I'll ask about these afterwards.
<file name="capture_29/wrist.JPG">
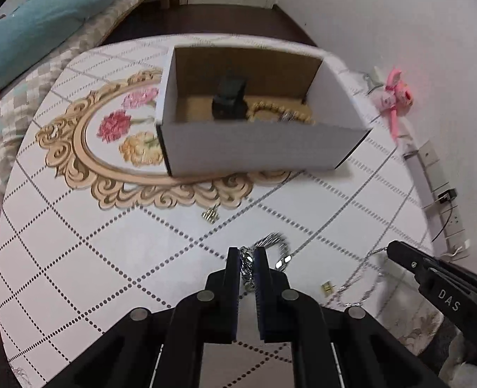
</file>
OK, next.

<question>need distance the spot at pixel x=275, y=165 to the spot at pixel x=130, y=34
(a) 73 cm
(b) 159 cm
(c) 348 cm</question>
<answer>(b) 159 cm</answer>
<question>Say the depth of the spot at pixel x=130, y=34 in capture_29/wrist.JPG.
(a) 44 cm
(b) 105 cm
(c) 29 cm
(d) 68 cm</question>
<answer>(b) 105 cm</answer>
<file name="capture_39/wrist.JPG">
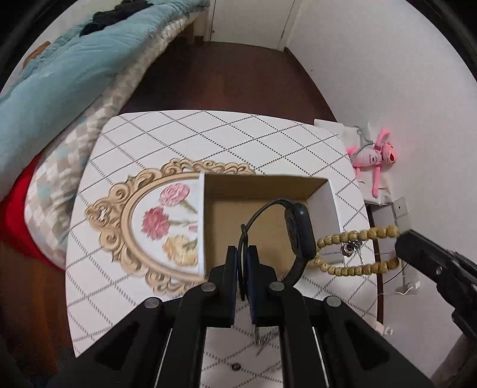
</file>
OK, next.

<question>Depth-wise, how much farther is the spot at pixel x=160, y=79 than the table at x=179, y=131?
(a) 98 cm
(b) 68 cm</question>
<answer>(b) 68 cm</answer>
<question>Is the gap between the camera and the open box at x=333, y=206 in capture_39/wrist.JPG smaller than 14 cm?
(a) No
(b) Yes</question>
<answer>(a) No</answer>
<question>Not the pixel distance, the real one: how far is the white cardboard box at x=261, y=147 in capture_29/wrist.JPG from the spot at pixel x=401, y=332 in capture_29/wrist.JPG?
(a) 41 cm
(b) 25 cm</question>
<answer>(b) 25 cm</answer>
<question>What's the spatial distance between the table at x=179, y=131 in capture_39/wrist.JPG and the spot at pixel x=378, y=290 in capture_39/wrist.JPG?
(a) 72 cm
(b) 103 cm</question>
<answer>(b) 103 cm</answer>
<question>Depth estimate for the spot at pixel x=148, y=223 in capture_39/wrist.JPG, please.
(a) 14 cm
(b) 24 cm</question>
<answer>(b) 24 cm</answer>
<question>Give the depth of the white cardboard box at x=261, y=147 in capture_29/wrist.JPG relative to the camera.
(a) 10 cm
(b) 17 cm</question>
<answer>(b) 17 cm</answer>
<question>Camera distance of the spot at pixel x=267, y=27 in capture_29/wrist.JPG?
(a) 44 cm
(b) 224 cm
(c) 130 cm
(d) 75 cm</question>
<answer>(c) 130 cm</answer>
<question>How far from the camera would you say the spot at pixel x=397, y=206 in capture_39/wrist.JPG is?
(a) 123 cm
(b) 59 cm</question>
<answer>(b) 59 cm</answer>
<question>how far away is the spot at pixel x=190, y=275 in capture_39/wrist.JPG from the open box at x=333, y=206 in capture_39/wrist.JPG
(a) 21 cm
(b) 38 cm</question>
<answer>(a) 21 cm</answer>
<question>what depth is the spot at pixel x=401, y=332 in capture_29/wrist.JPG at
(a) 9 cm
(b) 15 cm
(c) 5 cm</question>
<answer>(b) 15 cm</answer>
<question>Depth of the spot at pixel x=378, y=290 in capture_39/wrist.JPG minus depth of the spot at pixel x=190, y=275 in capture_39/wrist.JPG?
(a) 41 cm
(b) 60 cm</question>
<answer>(a) 41 cm</answer>
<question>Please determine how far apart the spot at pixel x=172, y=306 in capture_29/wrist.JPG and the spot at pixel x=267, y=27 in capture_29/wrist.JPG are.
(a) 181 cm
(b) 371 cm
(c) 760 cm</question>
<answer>(a) 181 cm</answer>
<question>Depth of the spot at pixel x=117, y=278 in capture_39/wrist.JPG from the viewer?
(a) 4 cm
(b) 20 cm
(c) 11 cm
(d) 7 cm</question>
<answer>(b) 20 cm</answer>
